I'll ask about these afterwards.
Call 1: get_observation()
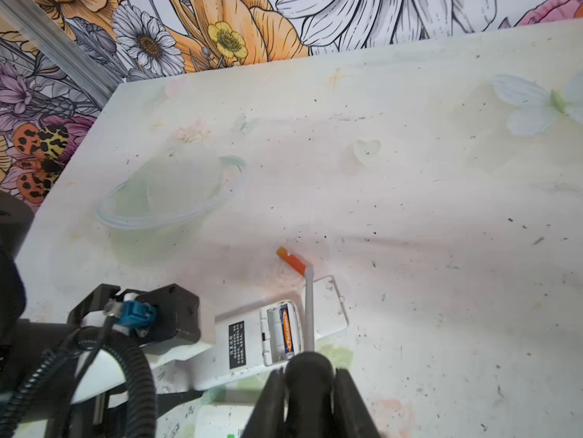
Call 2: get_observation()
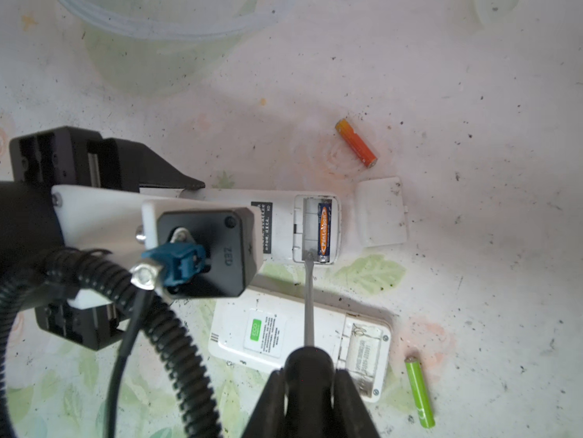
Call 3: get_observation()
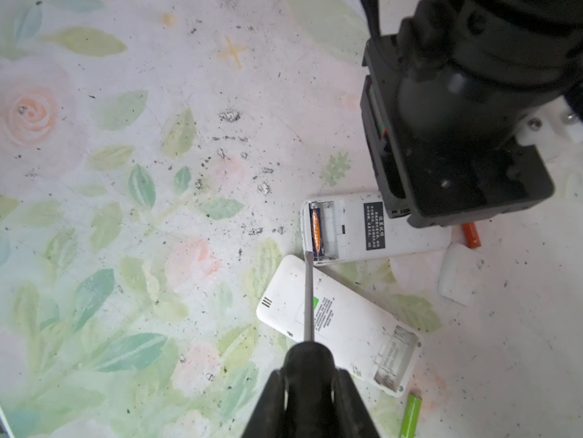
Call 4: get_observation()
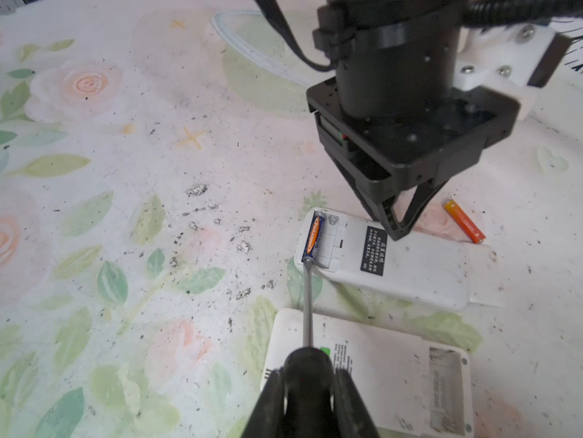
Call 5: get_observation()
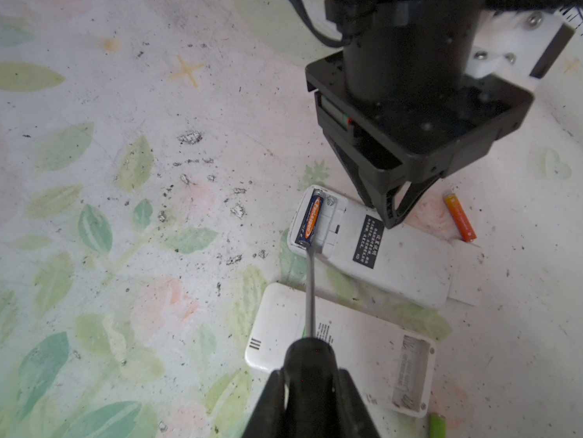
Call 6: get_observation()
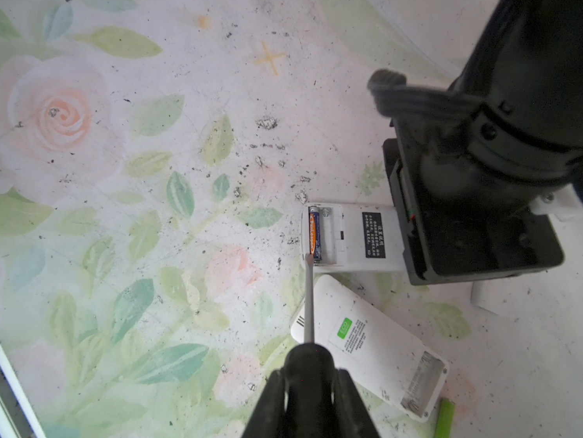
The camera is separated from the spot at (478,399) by 22.2 centimetres.
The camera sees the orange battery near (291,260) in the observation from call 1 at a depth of 27.6 centimetres.
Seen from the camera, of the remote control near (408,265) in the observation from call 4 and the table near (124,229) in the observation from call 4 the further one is the table.
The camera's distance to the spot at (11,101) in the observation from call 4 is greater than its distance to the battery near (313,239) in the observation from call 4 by 9.4 centimetres.
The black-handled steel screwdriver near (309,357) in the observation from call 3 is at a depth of 8.6 centimetres.
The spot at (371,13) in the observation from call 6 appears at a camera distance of 27.6 centimetres.
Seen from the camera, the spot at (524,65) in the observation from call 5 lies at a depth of 14.8 centimetres.
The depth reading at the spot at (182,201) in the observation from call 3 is 23.2 centimetres.
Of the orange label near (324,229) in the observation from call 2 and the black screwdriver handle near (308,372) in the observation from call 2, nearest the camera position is the black screwdriver handle.
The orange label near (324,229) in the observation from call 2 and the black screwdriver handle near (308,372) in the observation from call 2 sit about 12.6 centimetres from each other.
